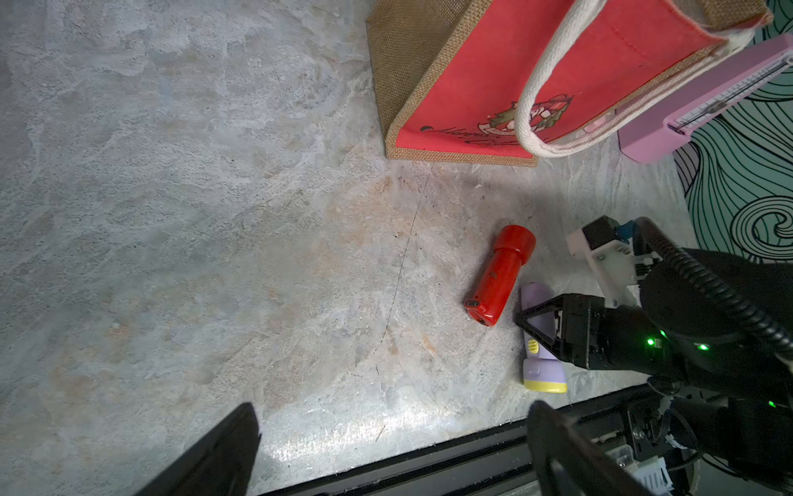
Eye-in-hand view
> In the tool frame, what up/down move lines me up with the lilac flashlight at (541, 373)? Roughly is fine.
174 mm down
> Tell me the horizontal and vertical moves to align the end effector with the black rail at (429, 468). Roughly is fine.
41 mm right / 234 mm down
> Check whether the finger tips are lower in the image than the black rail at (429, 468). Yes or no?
no
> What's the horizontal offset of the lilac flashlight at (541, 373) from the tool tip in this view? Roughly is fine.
174 mm right
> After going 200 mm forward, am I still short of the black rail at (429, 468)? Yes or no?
no
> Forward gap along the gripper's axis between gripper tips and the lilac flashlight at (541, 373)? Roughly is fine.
165 mm
